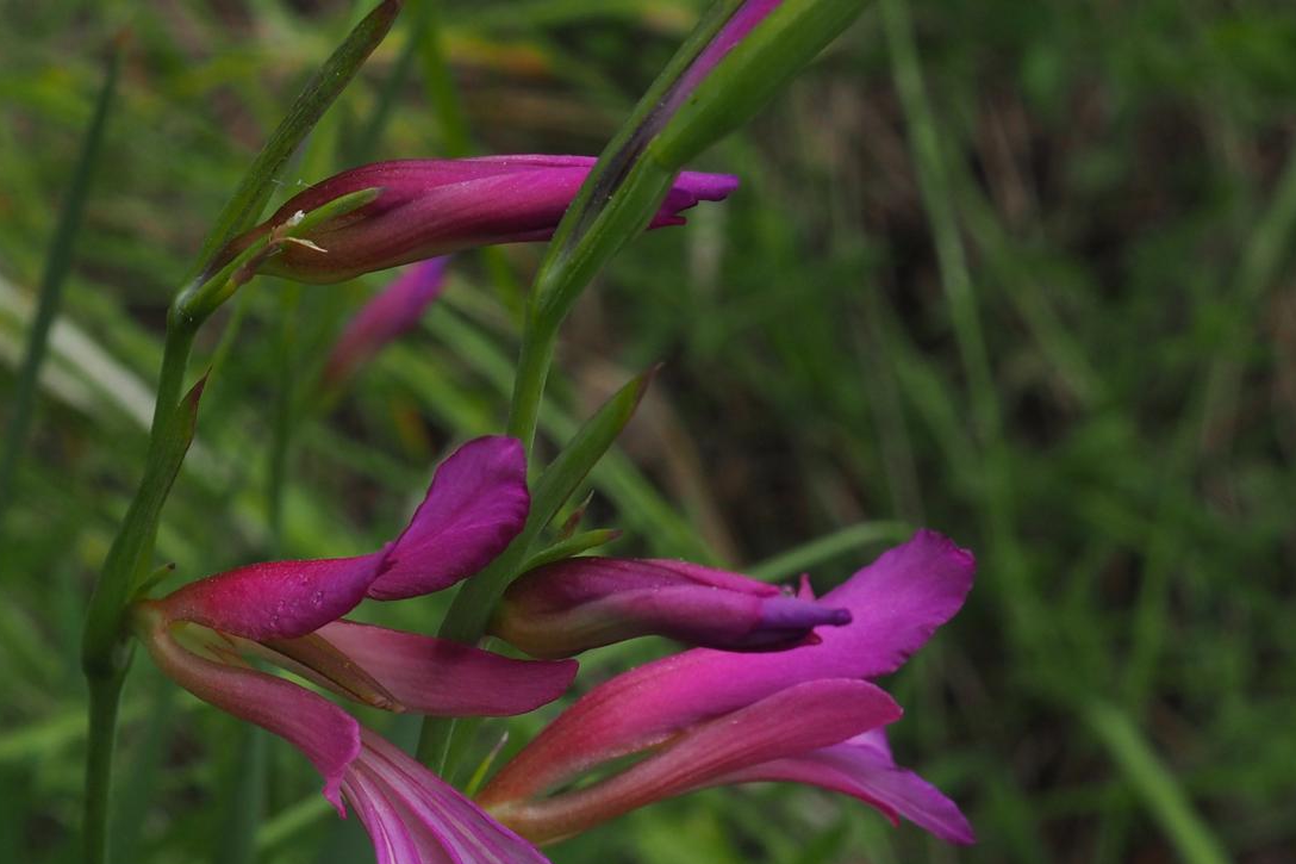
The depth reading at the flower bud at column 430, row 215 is 217 mm.
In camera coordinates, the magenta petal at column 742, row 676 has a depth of 231 mm.
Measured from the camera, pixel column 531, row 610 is 214 mm away.
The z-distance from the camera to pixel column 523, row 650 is 217 mm.
